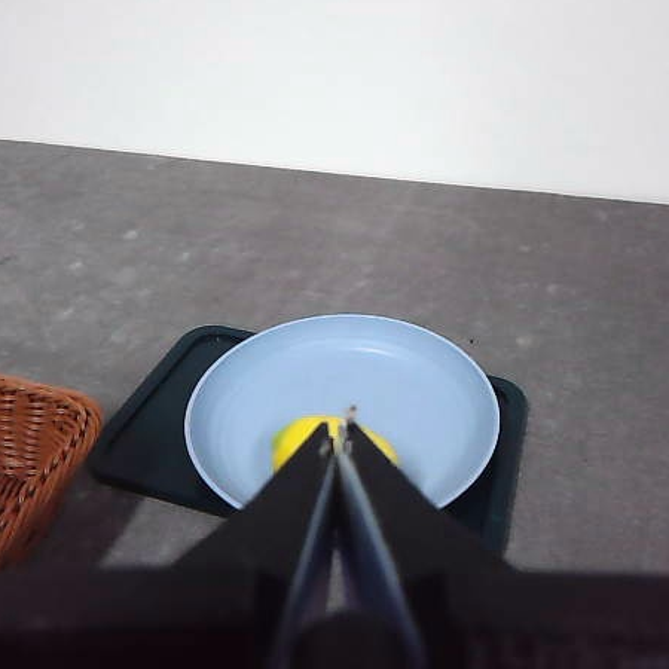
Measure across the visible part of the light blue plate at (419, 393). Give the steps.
Real size ≈ 19.7 cm
Opposite edges: (186, 411), (497, 411)
Size in the image = 497 − 186 = 311 px
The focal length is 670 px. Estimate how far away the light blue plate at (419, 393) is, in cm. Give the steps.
Depth = focal length × real size ÷ size in the image = 670 × 19.7 ÷ 311 = 42.4 cm
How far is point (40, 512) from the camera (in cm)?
36.0
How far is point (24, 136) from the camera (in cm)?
91.4
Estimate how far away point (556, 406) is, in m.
0.47
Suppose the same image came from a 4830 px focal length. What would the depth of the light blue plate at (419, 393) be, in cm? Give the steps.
Depth = focal length × real size ÷ size in the image = 4830 × 19.7 ÷ 311 = 306.0 cm
